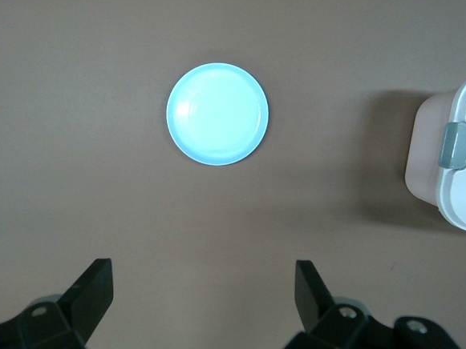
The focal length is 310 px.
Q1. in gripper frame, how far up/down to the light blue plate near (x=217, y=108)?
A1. up: 12.2 centimeters

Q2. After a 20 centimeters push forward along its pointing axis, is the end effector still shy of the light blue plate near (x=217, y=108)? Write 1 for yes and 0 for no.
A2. 1

